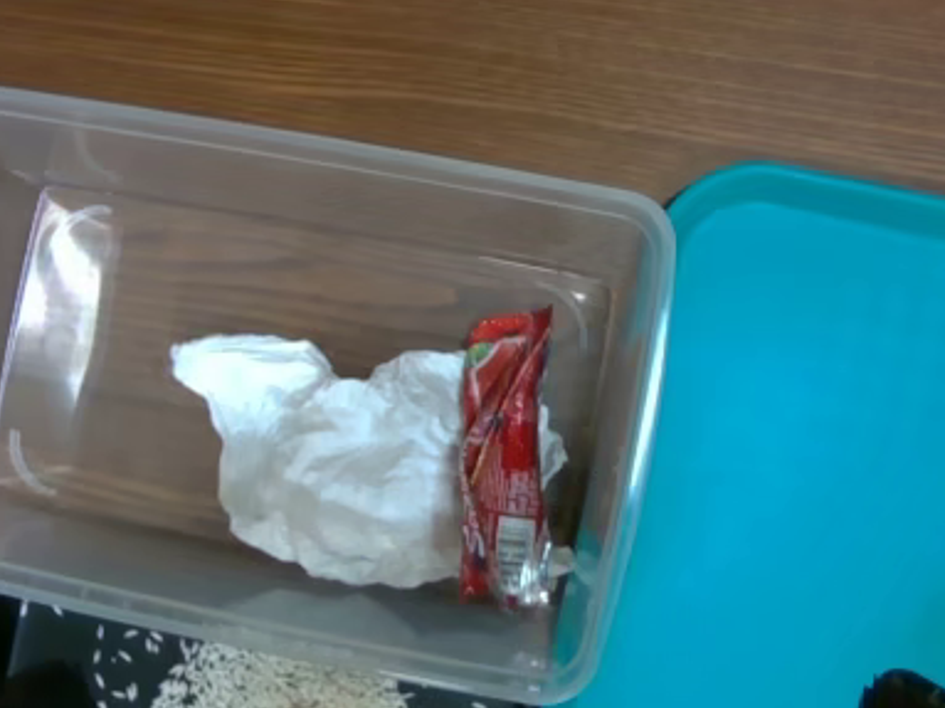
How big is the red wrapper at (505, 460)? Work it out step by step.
Physical size: about 12.9 cm
Opposite edges: (505, 316), (505, 608)
Apparent size = 608 - 316 = 292 px
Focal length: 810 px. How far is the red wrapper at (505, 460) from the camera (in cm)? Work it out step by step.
Depth = focal length * physical size / apparent size = 810 * 12.9 / 292 = 35.8 cm
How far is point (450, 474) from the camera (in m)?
0.342
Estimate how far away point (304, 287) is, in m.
0.391
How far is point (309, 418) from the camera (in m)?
0.360
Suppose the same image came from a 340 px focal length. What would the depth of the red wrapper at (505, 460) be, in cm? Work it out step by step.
Depth = focal length * physical size / apparent size = 340 * 12.9 / 292 = 15.0 cm
